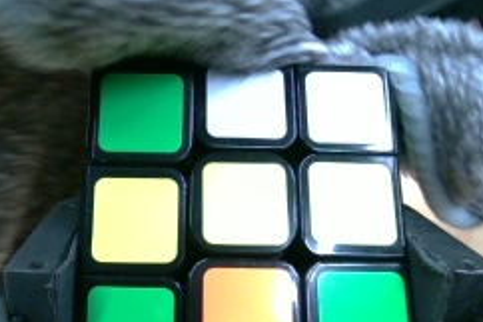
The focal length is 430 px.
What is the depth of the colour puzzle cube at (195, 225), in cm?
8.5
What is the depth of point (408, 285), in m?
0.08
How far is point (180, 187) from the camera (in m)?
0.09
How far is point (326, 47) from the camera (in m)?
0.10
